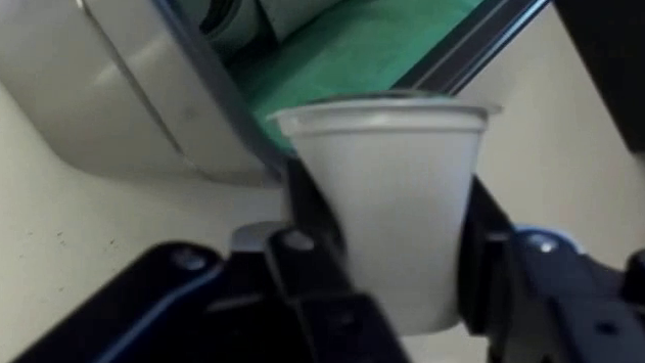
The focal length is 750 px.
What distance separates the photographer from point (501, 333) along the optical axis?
0.14m

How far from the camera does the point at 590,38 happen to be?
60.8 cm

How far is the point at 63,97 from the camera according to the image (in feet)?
0.96

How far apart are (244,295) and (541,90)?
53.1cm

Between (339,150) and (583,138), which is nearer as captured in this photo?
(339,150)

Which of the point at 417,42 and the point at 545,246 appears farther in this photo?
the point at 417,42

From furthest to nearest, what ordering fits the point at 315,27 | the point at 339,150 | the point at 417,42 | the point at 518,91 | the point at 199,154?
1. the point at 518,91
2. the point at 315,27
3. the point at 417,42
4. the point at 199,154
5. the point at 339,150

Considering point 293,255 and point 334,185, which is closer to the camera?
point 293,255

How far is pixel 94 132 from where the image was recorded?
0.30 m

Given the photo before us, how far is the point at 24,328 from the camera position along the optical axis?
0.38m

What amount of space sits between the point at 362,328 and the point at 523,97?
20.80 inches

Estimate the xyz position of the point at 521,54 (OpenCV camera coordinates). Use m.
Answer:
(0.152, -0.099, 0.596)

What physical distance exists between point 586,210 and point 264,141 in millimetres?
496

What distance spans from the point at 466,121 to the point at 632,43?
19.07 inches

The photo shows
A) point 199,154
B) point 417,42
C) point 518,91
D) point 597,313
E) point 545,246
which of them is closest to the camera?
point 597,313

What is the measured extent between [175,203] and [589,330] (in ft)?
1.13

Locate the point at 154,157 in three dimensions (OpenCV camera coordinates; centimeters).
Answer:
(-6.2, -0.9, 27.1)

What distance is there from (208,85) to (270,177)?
0.03 metres

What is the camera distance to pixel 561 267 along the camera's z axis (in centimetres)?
12.6

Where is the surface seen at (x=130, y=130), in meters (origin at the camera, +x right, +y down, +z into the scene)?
(-0.069, -0.018, 0.263)

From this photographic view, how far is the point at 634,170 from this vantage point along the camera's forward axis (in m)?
0.68

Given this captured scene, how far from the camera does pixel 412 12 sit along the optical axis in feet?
1.02

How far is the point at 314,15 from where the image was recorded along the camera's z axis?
37.6 centimetres
